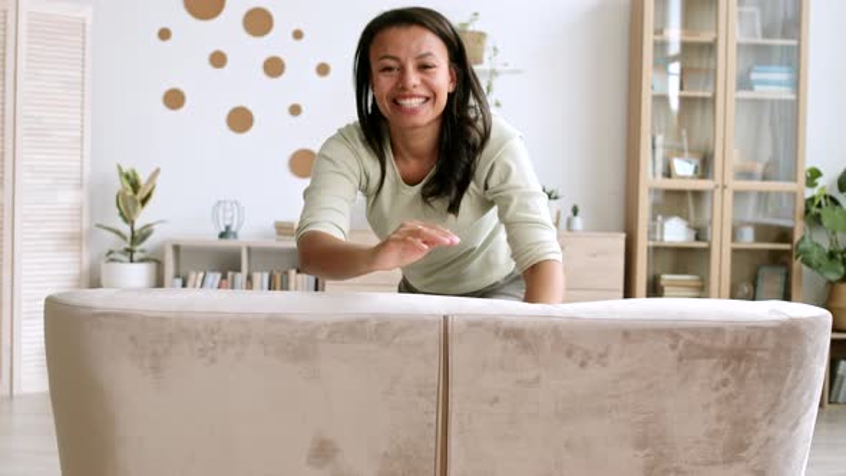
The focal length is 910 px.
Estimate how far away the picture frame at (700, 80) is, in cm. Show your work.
Opposite edges: (681, 78), (714, 78)
True span ≈ 17.2 cm
Apparent span = 714 − 681 = 33 px
Depth = focal length × true span / apparent span = 910 × 17.2 / 33 = 474.3 cm
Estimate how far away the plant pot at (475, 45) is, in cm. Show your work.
Opposite edges: (473, 30), (473, 65)
True span ≈ 18.3 cm
Apparent span = 65 − 30 = 35 px
Depth = focal length × true span / apparent span = 910 × 18.3 / 35 = 475.8 cm
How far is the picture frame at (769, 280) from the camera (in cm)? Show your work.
Opposite edges: (771, 265), (771, 300)
True span ≈ 18.3 cm
Apparent span = 300 − 265 = 35 px
Depth = focal length × true span / apparent span = 910 × 18.3 / 35 = 475.8 cm
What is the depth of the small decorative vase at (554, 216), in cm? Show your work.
Opposite edges: (554, 201), (556, 229)
True span ≈ 14.6 cm
Apparent span = √((556 − 554)² + (229 − 201)²) = 28 px
Depth = focal length × true span / apparent span = 910 × 14.6 / 28 = 474.5 cm
